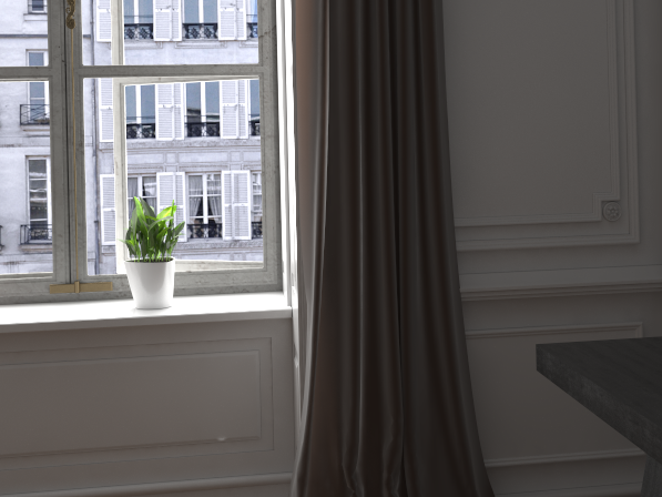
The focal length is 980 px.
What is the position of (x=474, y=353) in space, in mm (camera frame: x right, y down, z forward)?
(428, 311, 2959)

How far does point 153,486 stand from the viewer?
3.25 metres

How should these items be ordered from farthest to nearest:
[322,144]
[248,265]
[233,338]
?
[248,265], [233,338], [322,144]

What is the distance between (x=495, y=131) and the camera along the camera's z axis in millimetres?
2901

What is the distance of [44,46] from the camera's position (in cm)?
613

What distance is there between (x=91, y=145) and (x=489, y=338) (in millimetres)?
3942

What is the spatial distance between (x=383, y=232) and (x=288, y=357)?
73 centimetres

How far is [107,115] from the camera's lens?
6.24m

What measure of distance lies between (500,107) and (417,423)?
0.95m

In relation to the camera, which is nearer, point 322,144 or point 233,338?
point 322,144

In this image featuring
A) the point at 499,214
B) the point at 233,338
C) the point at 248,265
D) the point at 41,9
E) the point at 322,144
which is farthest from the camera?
the point at 41,9

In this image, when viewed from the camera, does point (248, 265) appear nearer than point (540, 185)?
No

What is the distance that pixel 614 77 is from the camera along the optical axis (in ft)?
9.54

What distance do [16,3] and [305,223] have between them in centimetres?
407

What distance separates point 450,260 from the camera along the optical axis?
9.34 feet

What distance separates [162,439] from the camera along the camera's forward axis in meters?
3.25

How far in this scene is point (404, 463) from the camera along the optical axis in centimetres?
279

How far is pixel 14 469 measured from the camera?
3222 millimetres

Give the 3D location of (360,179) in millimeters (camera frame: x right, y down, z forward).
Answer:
(83, -192, 2721)

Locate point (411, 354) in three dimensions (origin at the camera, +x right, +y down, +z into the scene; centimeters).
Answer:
(23, 29, 277)

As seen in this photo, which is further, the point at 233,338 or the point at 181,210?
the point at 181,210

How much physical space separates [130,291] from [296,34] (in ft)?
4.10

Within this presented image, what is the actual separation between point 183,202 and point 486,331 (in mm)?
3724
